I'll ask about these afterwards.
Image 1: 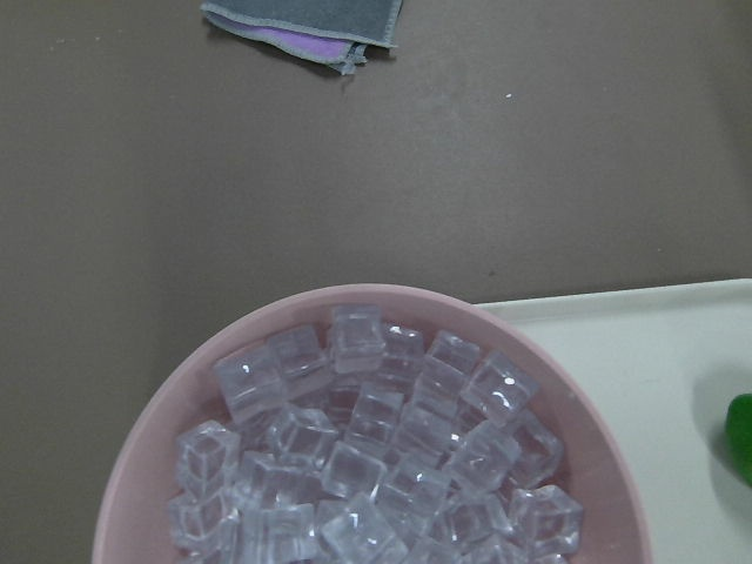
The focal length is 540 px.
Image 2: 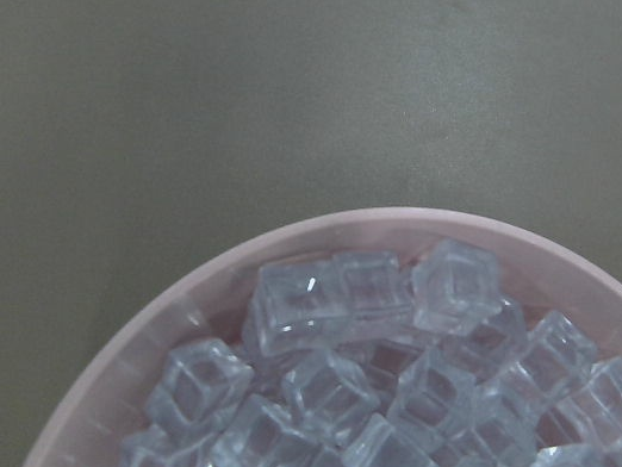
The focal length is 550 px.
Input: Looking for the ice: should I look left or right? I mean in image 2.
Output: right
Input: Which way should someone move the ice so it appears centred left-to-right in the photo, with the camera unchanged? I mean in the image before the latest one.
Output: left
